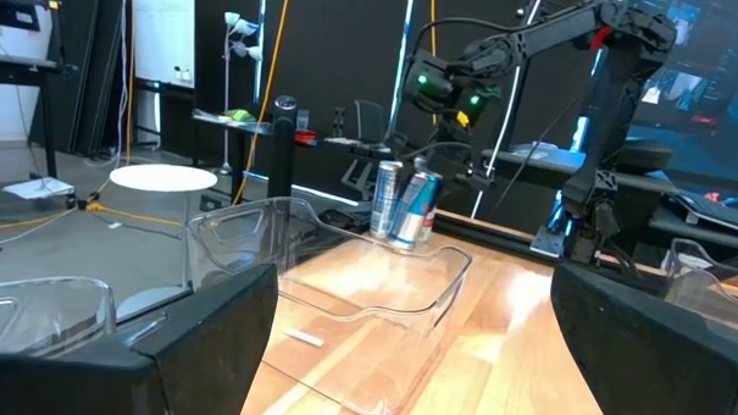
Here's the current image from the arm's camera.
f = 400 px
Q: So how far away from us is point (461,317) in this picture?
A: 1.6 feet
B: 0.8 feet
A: A
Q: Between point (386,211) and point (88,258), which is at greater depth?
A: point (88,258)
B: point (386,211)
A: A
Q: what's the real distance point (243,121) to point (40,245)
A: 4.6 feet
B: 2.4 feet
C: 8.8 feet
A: A
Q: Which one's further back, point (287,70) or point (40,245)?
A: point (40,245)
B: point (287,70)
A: B
